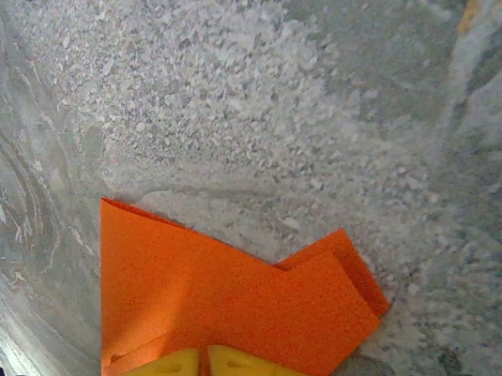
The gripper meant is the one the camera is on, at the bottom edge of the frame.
Input: Give the depth of the paper located at <211, 291> relative to the camera. No need to be exact.
Output: 88 millimeters or so.
Input: what in-plane offset gets the end effector aligned with the paper located at <211, 291> in the wrist cam view
No need to be exact.
Output: I'd say 1 millimeter to the right and 20 millimeters up.
